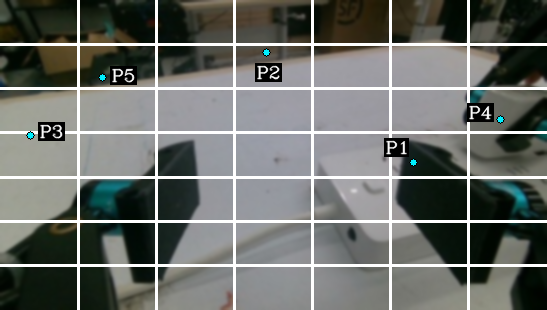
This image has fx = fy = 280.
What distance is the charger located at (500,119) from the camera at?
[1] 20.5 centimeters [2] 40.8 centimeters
1
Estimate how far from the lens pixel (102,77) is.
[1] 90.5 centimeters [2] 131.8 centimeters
2
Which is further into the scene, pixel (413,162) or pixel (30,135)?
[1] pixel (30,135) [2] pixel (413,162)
1
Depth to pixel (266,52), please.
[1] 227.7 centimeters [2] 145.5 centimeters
1
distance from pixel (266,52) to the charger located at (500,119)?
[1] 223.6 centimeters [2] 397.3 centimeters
1
